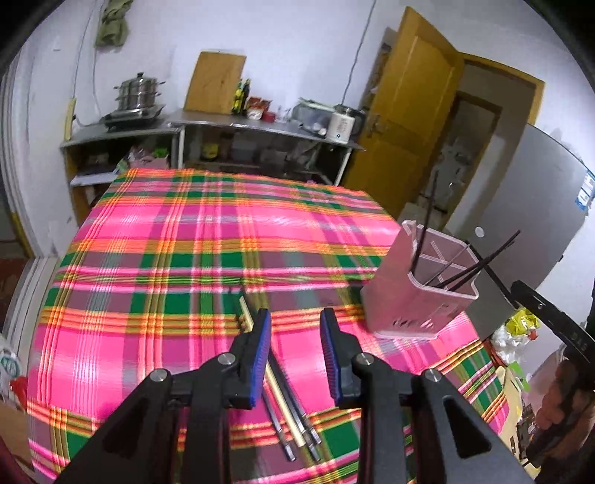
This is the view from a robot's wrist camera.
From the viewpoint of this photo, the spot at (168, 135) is 93.9 cm away.
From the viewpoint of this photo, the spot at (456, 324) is 34.5 cm away.
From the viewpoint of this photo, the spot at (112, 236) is 29.5 cm away.
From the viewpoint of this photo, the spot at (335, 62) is 120.6 cm away.
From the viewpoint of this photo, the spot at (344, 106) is 112.4 cm away.
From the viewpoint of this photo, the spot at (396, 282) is 26.9 cm away.
